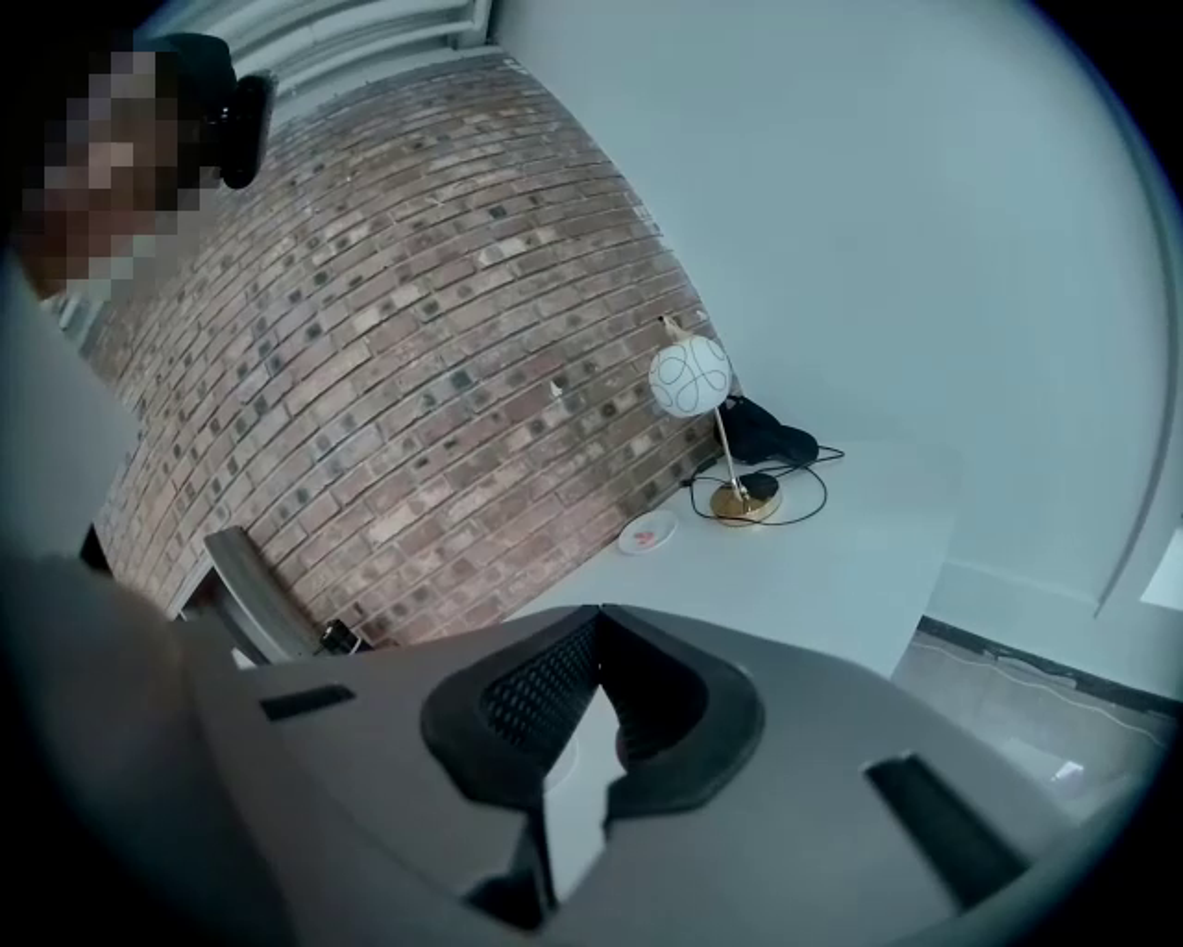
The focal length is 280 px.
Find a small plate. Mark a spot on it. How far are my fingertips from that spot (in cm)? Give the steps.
Where the fingertips would meet: pixel (583, 600), depth ≈ 10.7 cm
Small plate: pixel (646, 535), depth ≈ 64.1 cm
Forward = object depth − fingertip depth = 64.1 − 10.7 = 53.4 cm
Right of the fingertips ≈ 11.3 cm
Down from the fingertips ≈ 10.3 cm
Straight-line distance = √(forward² + right² + down²) = √(53.4² + 11.3² + 10.3²) = 55.5 cm
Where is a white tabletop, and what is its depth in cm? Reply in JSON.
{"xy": [814, 574], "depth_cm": 33.1}
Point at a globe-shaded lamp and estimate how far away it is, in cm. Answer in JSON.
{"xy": [695, 381], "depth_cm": 38.1}
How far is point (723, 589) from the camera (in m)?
0.406
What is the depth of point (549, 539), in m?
0.654
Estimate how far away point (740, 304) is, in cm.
64.2
